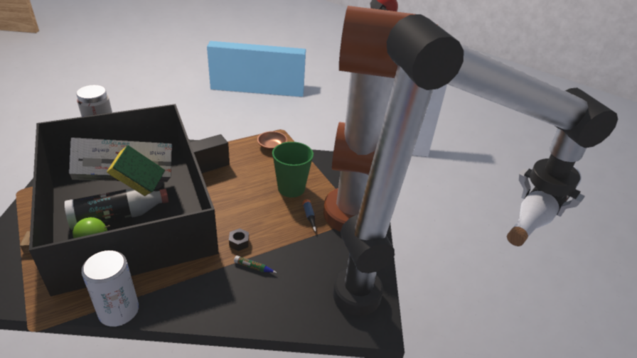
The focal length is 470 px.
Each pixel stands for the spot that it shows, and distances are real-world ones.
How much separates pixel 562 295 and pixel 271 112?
161.3 centimetres

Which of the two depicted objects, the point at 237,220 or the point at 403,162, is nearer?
the point at 403,162

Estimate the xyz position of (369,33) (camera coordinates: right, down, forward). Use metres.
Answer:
(0.072, -0.207, 0.662)

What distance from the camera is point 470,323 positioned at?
155.6 cm

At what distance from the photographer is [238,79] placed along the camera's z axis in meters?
2.625

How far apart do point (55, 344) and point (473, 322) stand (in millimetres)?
1311

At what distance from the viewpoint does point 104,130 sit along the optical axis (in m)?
1.098

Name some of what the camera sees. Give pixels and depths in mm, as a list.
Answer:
- bottle (112,205): 938 mm
- marker (252,264): 897 mm
- sponge (136,170): 916 mm
- nut (240,243): 928 mm

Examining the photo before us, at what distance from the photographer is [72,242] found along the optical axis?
30.51 inches

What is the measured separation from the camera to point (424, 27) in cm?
55.4

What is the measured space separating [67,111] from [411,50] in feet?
7.631

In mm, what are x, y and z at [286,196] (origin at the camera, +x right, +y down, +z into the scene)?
(-75, 40, 1077)

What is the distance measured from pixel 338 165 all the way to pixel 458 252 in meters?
1.075

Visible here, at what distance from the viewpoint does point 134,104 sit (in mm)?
2489

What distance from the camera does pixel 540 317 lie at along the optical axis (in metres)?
1.596

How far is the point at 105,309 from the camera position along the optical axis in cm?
75.4

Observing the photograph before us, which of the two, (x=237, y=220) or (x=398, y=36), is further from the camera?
(x=237, y=220)

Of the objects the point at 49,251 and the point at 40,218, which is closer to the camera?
the point at 49,251
